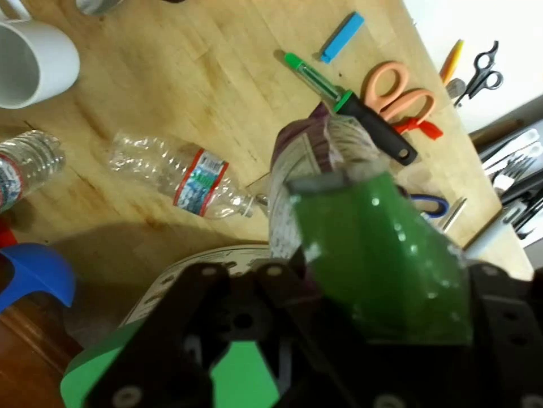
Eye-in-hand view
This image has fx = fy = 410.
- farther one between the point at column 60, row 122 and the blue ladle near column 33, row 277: The point at column 60, row 122.
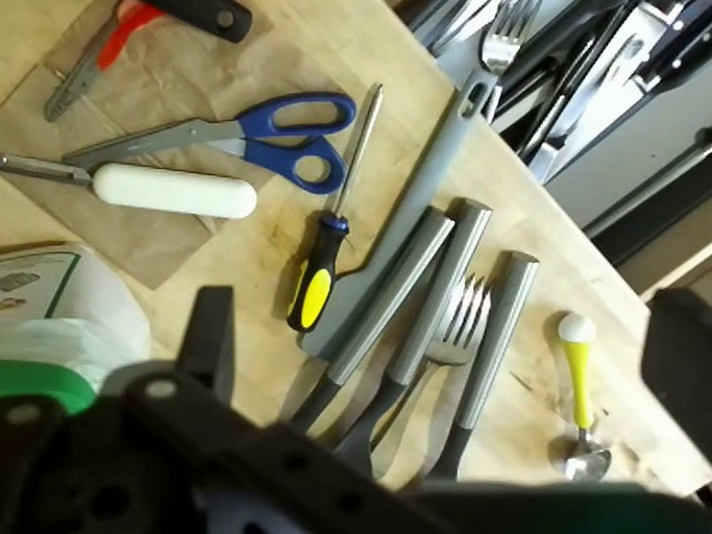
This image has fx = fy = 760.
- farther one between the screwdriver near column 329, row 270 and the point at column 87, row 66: The screwdriver near column 329, row 270.
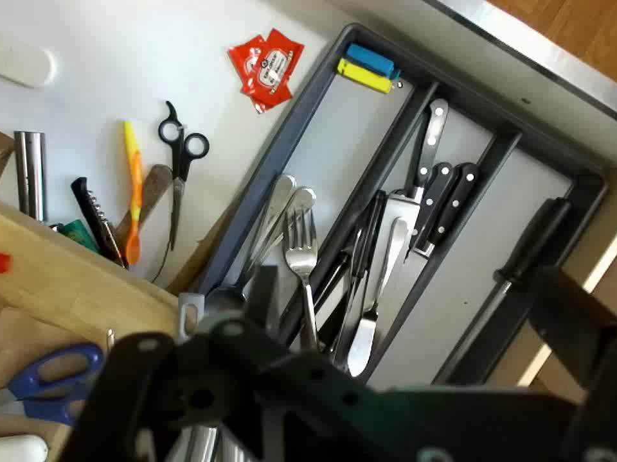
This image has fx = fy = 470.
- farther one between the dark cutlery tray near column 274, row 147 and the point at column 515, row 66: The dark cutlery tray near column 274, row 147.
